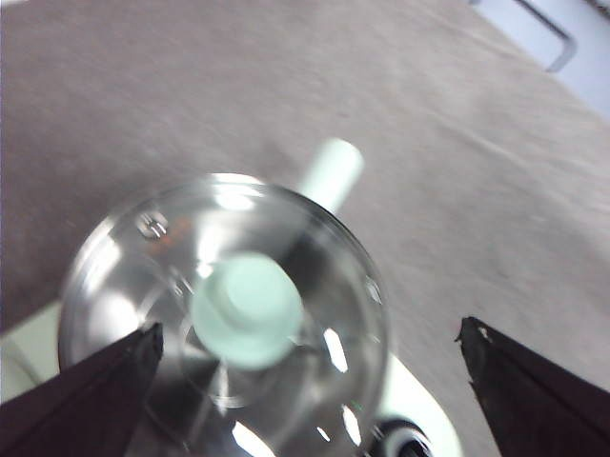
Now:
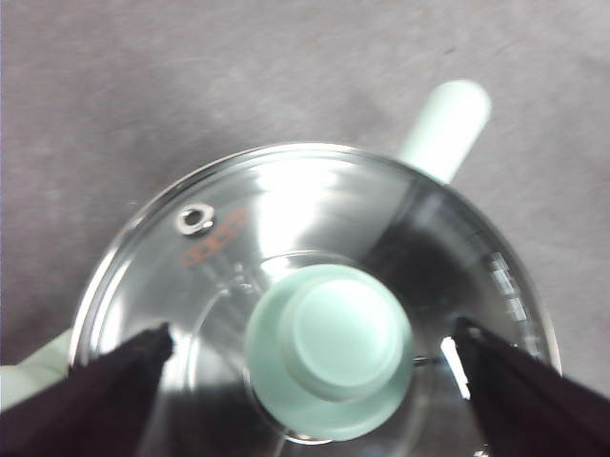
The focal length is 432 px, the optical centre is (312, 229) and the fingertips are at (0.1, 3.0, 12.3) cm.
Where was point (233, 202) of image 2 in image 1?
[181, 215]
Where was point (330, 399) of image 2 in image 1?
[247, 331]
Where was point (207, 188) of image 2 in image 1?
[161, 204]
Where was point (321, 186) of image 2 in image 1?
[243, 210]
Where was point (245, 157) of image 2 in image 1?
[190, 184]
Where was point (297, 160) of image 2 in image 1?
[228, 188]
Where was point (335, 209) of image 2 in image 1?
[251, 228]
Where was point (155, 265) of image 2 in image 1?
[124, 256]
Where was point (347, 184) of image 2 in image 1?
[261, 209]
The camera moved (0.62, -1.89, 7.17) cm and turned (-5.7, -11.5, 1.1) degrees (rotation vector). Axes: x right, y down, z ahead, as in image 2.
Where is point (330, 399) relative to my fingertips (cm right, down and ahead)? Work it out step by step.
Same point in image 1: (247, 331)
Lens distortion: small
Corrected for the turn = (247, 331) rotated by (5.7, 11.5, -1.1) degrees = (336, 286)
Shift in y = 286 - 399 = -113 px
Pixels from centre = 286 - 229 = 57 px
Depth = (focal length * move down - pixels from centre * move ahead) / shift = (432 * (-1.89) - 57 * 7.17) / (-113) = (-816.48 - 408.69) / (-113) = -1225.17 / (-113) = 10.8 cm
Right of the camera = (x - centre x) * depth / focal length = (330 - 312) * 10.8 / 432 = 0.5 cm
Down from the camera = (y - centre y) * depth / focal length = (399 - 229) * 10.8 / 432 = 4.3 cm
From the fingertips = (right, down, depth) - fingertips = (0.5, 4.3, 10.8) - (0.1, 3.0, 12.3) = (0.4, 1.3, -1.5) cm
If I closed now, would that point be between the fingertips? yes
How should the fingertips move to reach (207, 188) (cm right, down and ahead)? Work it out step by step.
Same point in image 1: (161, 204)
Lens distortion: small
Corrected for the turn = (161, 204) rotated by (5.7, 11.5, -1.1) degrees = (251, 165)
Shift in x = 251 - 207 = 44 px
Pixels from centre = 251 - 312 = -61 px
Depth = (focal length * move right - pixels from centre * move ahead) / shift = (432 * 0.62 - (-61) * 7.17) / 44 = (267.84 - (-437.37)) / 44 = 705.21 / 44 = 16.0 cm
Right of the camera = (x - centre x) * depth / focal length = (207 - 312) * 16.0 / 432 = -3.9 cm
Down from the camera = (y - centre y) * depth / focal length = (188 - 229) * 16.0 / 432 = -1.5 cm
From the fingertips = (right, down, depth) - fingertips = (-3.9, -1.5, 16.0) - (0.1, 3.0, 12.3) = (-4.0, -4.5, 3.7) cm
If I closed now, would that point be between the fingertips? no
